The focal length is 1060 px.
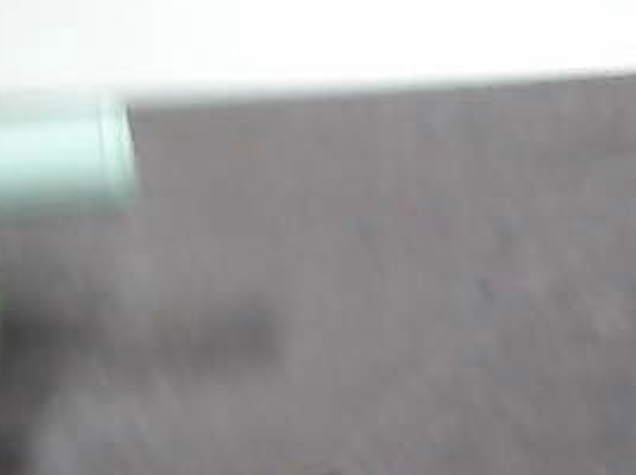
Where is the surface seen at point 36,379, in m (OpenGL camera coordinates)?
(-0.113, -0.058, -0.423)

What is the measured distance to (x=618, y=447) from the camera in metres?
0.366

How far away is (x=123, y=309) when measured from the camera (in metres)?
0.473

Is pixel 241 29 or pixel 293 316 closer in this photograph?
pixel 293 316

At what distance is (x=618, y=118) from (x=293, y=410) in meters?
0.353

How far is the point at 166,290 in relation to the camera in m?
0.488

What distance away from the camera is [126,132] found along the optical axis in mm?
327

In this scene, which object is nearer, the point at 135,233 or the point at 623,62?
the point at 135,233

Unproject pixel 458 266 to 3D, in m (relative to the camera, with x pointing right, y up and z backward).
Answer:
(0.065, -0.014, -0.494)

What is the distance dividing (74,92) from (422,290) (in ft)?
1.217

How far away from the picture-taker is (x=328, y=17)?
72.7 centimetres

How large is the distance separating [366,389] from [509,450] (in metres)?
0.064

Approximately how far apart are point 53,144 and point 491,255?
24.9cm

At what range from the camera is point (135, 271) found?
50.7cm

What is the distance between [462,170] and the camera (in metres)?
0.601

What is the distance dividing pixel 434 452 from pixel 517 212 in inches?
8.07

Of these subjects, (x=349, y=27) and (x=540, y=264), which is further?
(x=349, y=27)

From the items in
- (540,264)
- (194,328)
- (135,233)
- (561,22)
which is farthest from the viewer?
(561,22)

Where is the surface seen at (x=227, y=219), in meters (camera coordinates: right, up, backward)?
(-0.048, 0.009, -0.557)

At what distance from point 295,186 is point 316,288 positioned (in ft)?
0.396

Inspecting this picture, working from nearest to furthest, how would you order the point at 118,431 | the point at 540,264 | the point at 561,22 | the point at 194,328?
the point at 118,431, the point at 194,328, the point at 540,264, the point at 561,22

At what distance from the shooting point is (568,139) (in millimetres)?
634

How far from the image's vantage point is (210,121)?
27.47 inches
